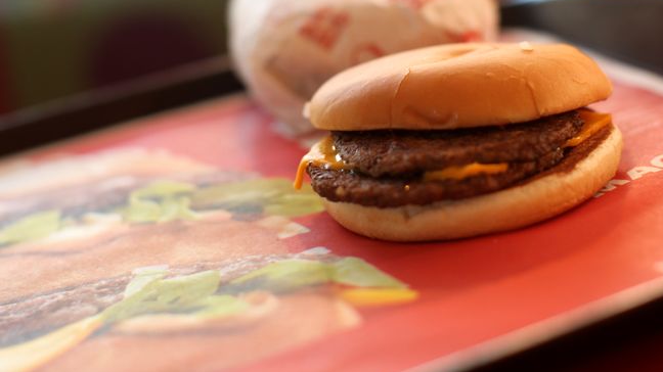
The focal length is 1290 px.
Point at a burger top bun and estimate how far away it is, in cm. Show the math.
Location: (458, 87)
Opposite edges: (309, 103), (604, 75)
Size in pixels = √((604 - 309)² + (103 - 75)²) = 296 px
True size ≈ 9.5 cm
Depth = focal length × true size / size in pixels = 1290 × 9.5 / 296 = 41.4 cm
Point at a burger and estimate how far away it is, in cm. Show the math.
Location: (461, 140)
Opposite edges: (302, 161), (609, 122)
Size in pixels = √((609 - 302)² + (161 - 122)²) = 309 px
True size ≈ 9.8 cm
Depth = focal length × true size / size in pixels = 1290 × 9.8 / 309 = 40.9 cm
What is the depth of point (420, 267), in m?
0.40
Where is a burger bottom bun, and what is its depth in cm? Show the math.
Location: (488, 204)
Opposite edges: (345, 227), (615, 172)
Size in pixels = √((615 - 345)² + (227 - 172)²) = 276 px
True size ≈ 8.6 cm
Depth = focal length × true size / size in pixels = 1290 × 8.6 / 276 = 40.2 cm
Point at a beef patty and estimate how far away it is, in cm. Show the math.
Location: (465, 186)
Opposite edges: (319, 194), (610, 131)
Size in pixels = √((610 - 319)² + (194 - 131)²) = 298 px
True size ≈ 9.3 cm
Depth = focal length × true size / size in pixels = 1290 × 9.3 / 298 = 40.3 cm
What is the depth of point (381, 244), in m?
0.42
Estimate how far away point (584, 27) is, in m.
0.58
